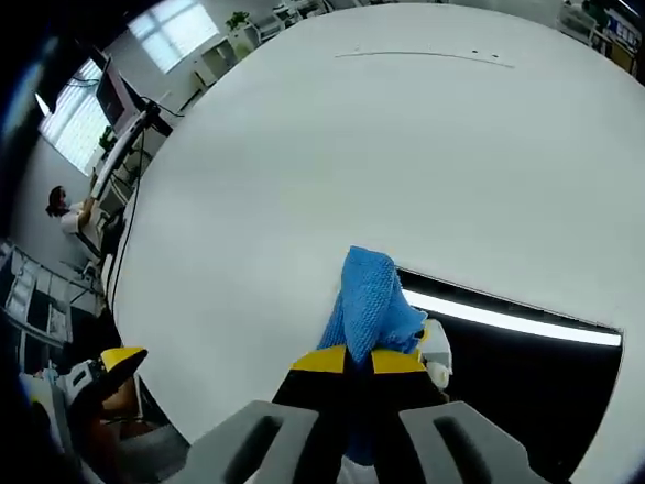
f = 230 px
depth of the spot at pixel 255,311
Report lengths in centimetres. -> 17.1 cm
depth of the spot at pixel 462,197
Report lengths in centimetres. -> 14.6 cm
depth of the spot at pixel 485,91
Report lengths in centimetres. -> 17.9 cm
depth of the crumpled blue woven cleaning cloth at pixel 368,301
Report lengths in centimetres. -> 10.5 cm
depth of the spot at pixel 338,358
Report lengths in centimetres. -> 8.8 cm
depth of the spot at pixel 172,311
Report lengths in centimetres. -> 20.9 cm
